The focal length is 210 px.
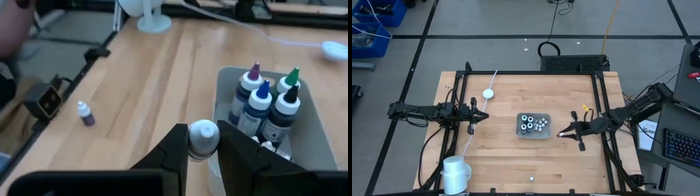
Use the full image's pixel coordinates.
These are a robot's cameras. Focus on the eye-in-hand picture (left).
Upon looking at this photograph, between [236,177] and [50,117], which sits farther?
[50,117]

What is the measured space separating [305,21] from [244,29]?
189mm

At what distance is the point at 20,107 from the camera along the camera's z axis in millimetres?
664

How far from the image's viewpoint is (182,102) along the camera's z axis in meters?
0.392

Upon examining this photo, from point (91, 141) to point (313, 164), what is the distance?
321mm

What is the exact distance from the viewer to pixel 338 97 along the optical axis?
1.288 feet

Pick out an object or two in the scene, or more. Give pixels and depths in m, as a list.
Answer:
- food coloring bottle (203,138): 0.088 m

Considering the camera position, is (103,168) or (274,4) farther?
(274,4)

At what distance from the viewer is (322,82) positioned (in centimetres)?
42.3

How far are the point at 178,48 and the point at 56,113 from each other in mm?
307

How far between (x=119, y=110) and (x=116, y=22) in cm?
33.1

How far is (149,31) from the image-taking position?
22.81 inches

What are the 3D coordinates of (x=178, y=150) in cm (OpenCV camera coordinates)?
(0.2, 1.8, 7.1)

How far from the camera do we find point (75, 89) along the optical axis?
0.423 meters

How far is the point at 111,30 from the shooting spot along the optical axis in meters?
0.592

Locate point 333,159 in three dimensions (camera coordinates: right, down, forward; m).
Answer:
(0.175, 0.067, 0.217)

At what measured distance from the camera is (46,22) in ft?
7.804

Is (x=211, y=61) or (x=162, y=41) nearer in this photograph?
(x=211, y=61)
